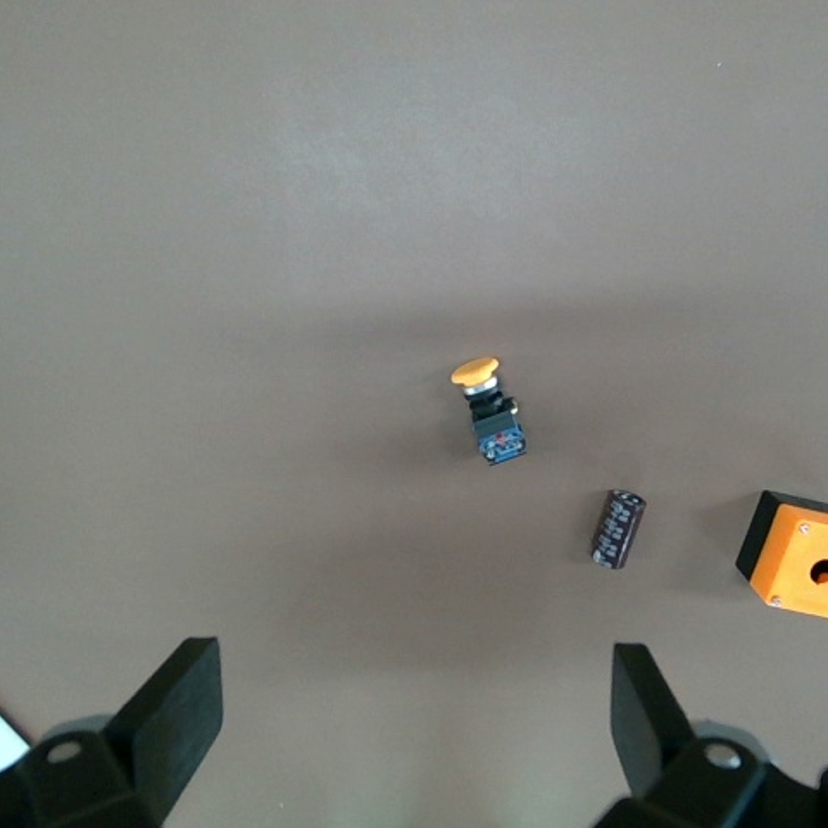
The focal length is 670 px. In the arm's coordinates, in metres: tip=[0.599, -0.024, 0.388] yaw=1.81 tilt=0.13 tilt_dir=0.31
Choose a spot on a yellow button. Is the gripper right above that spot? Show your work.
Yellow button: pixel (475, 371)
Where the gripper would land: (443, 375)
Offset right in the image ~ 0.024 m
Offset up in the image ~ 0.007 m
Image right, in the arm's axes = (cos(yaw), sin(yaw)) = (cos(1.81), sin(1.81)) = (-0.237, 0.972)
Image up, in the arm's axes = (-sin(yaw), cos(yaw)) = (-0.972, -0.237)
Move = offset right * image right + offset up * image up = 0.024 * (-0.237, 0.972) + 0.007 * (-0.972, -0.237) = (-0.012, 0.022) m
Goal = tip + move = (0.599, -0.024) + (-0.012, 0.022) = (0.587, -0.002) m
Length of the move = sqrt((-0.012)**2 + 0.022**2) = 0.025 m
Lined up (within 0.02 m)? 0.025 >= 0.02, so no
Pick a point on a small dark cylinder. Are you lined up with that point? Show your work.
Small dark cylinder: pixel (621, 516)
Where the gripper would land: (443, 375)
Offset right in the image ~ 0.145 m
Offset up in the image ~ -0.117 m
Image right, in the arm's axes = (cos(yaw), sin(yaw)) = (cos(1.81), sin(1.81)) = (-0.237, 0.972)
Image up, in the arm's axes = (-sin(yaw), cos(yaw)) = (-0.972, -0.237)
Move = offset right * image right + offset up * image up = 0.145 * (-0.237, 0.972) + (-0.117) * (-0.972, -0.237) = (0.079, 0.169) m
Goal = tip + move = (0.599, -0.024) + (0.079, 0.169) = (0.678, 0.145) m
Length of the move = sqrt(0.079**2 + 0.169**2) = 0.187 m
Lined up (within 0.02 m)? 0.187 >= 0.02, so no
